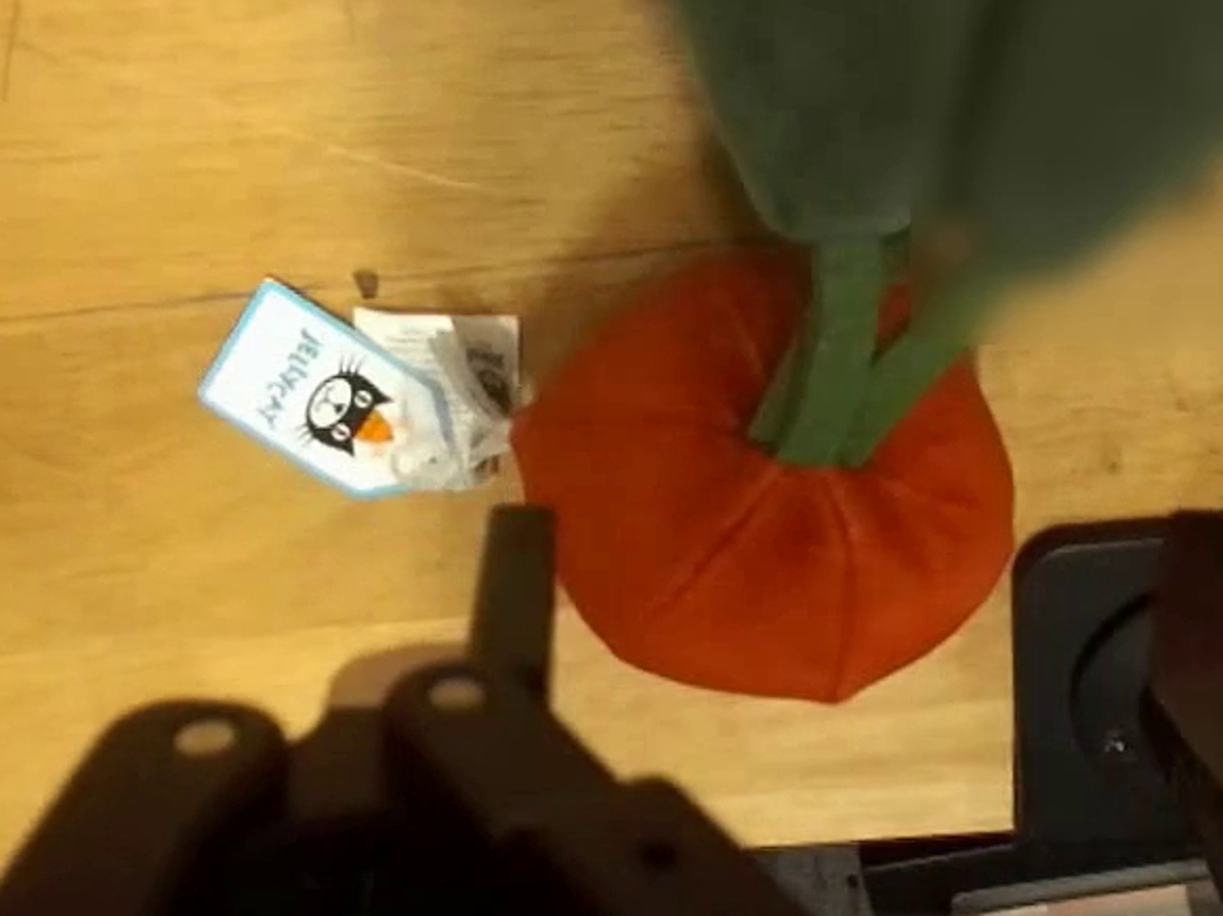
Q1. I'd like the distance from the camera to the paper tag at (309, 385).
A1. 306 mm

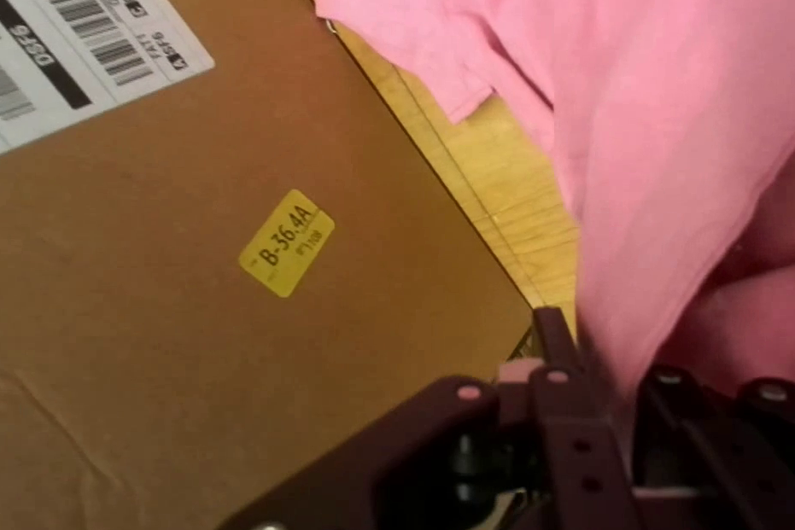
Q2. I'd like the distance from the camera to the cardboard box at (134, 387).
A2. 214 mm

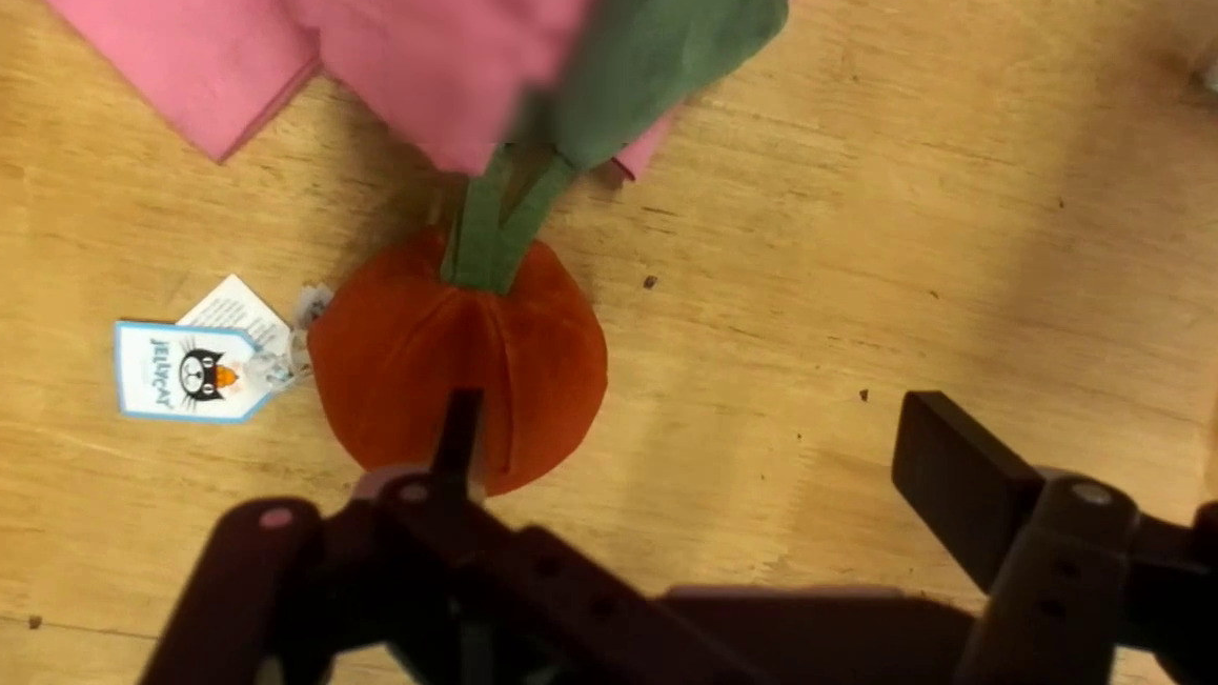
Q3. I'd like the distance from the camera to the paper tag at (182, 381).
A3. 253 mm

